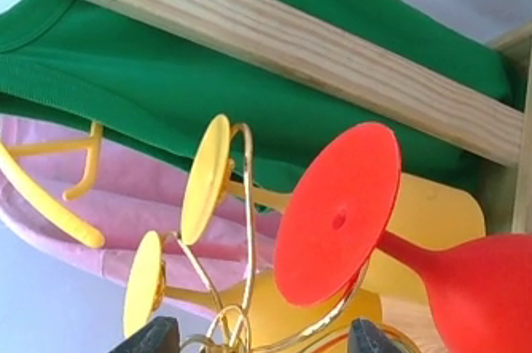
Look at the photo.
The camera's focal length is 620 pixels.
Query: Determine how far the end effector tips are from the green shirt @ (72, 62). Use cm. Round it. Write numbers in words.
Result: twenty-nine centimetres
